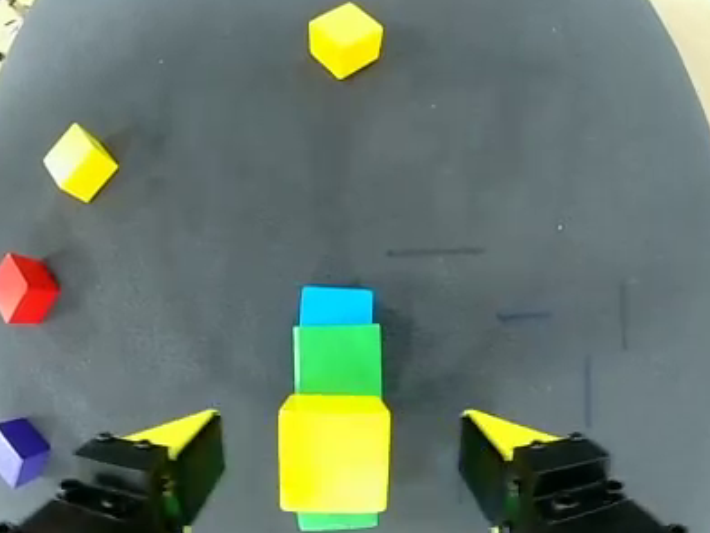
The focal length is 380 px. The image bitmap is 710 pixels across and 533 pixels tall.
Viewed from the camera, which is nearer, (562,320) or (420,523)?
(420,523)

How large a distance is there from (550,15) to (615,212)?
0.550 ft

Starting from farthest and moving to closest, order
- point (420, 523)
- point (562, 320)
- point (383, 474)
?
1. point (562, 320)
2. point (420, 523)
3. point (383, 474)

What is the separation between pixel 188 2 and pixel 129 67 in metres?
0.067

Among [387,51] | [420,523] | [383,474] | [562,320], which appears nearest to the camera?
[383,474]

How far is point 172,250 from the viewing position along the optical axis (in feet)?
0.611

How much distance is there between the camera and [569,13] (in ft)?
0.750

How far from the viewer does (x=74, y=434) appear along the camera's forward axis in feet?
0.543

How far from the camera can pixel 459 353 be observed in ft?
0.605

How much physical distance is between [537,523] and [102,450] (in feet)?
0.297

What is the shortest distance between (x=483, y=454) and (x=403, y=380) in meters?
0.095

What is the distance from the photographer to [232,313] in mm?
183

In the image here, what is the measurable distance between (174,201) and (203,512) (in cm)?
17.1

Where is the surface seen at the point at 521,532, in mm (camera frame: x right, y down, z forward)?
(35, 55, 59)

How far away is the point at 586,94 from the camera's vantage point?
0.214m

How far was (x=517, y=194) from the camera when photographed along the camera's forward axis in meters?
0.199

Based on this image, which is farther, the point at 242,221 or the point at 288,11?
the point at 288,11

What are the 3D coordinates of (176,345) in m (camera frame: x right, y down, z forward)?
(-0.092, 0.040, 0.179)

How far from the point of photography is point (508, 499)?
0.068 meters

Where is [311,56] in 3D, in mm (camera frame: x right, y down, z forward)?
(-26, -128, 208)

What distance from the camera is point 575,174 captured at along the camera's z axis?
203 millimetres

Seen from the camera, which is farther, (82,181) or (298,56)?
(298,56)

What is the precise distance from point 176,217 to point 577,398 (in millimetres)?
245
